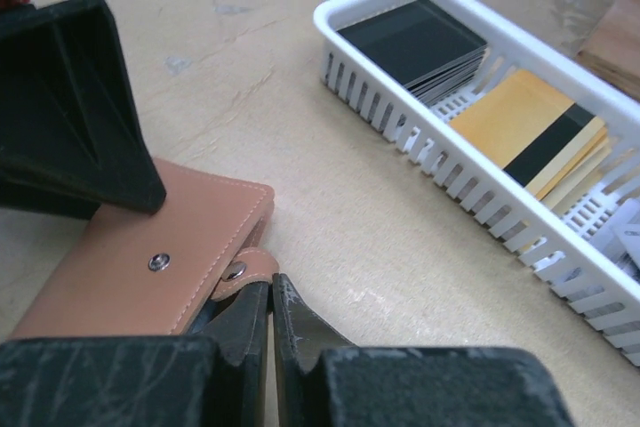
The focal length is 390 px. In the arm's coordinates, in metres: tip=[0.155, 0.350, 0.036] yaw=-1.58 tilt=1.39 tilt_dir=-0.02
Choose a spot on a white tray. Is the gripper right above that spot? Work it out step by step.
White tray: at (603, 294)
Where the gripper would land: (267, 310)
Gap right in the picture ≈ 0.141 m
Gap up in the picture ≈ 0.002 m
Picture right, in the arm's axes = (cos(yaw), sin(yaw)) = (cos(-1.58), sin(-1.58)) = (-0.009, -1.000)
Picture up, in the arm's axes = (-sin(yaw), cos(yaw)) = (1.000, -0.009)
Move = gap right × picture right + gap up × picture up = 0.141 × (-0.009, -1.000) + 0.002 × (1.000, -0.009) = (0.001, -0.141) m
Target = tip + move = (0.155, 0.350) + (0.001, -0.141) = (0.156, 0.209) m
Distance to move = √(0.001² + (-0.141)²) = 0.141 m
Lined up (within 0.02 m)? 0.141 ≥ 0.02, so no
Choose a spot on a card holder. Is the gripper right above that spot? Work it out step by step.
Card holder: at (137, 277)
Where the gripper would land: (267, 310)
Gap right in the picture ≈ -0.050 m
Gap up in the picture ≈ 0.001 m
Picture right, in the arm's axes = (cos(yaw), sin(yaw)) = (cos(-1.58), sin(-1.58)) = (-0.009, -1.000)
Picture up, in the arm's axes = (-sin(yaw), cos(yaw)) = (1.000, -0.009)
Move = gap right × picture right + gap up × picture up = -0.050 × (-0.009, -1.000) + 0.001 × (1.000, -0.009) = (0.001, 0.050) m
Target = tip + move = (0.155, 0.350) + (0.001, 0.050) = (0.156, 0.400) m
Distance to move = √(0.001² + 0.050²) = 0.050 m
Lined up (within 0.02 m)? 0.050 ≥ 0.02, so no
